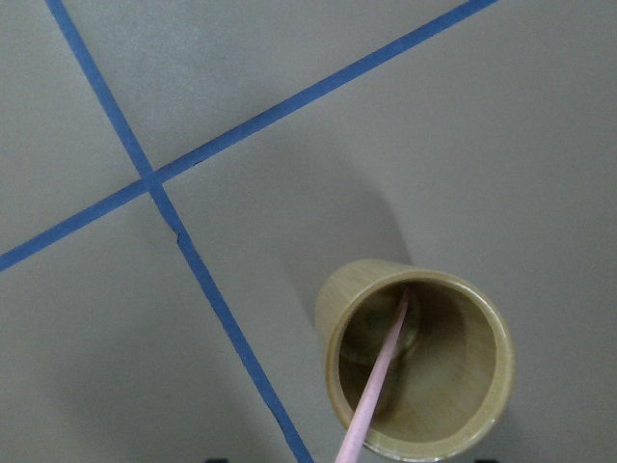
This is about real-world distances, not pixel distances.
What's the spatial distance between pixel (210, 204) and pixel (252, 152)? No need to be exact. Tell me briefly.
The distance is about 5cm.
Estimate the camera's range to pixel (252, 152). No need to be exact. Tell me briefly.
Depth: 32cm.
I need to know: is pixel (210, 204) nearer the camera than pixel (464, 341) is? (Y/N)
N
How far off is pixel (138, 267) from whoever took this picture? No need to be exact. Tell me briefly.
Its depth is about 31cm.
